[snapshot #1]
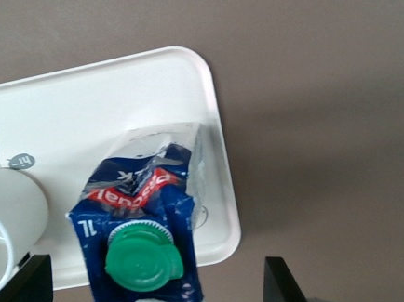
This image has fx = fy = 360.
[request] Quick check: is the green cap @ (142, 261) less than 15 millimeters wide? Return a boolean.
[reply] false
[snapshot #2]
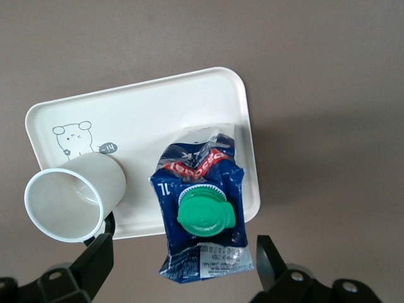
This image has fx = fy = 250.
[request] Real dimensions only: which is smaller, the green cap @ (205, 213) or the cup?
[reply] the green cap
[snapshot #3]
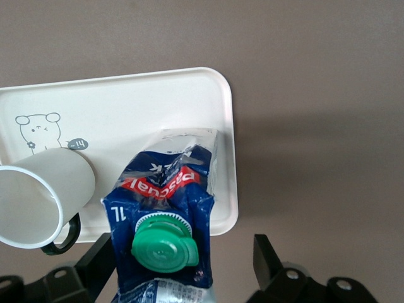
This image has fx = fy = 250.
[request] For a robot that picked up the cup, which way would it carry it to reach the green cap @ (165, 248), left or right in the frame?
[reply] right
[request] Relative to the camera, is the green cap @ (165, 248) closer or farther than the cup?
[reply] closer
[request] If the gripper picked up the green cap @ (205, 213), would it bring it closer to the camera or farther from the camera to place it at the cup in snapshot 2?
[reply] farther
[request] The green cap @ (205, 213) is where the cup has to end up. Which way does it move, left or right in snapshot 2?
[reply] right
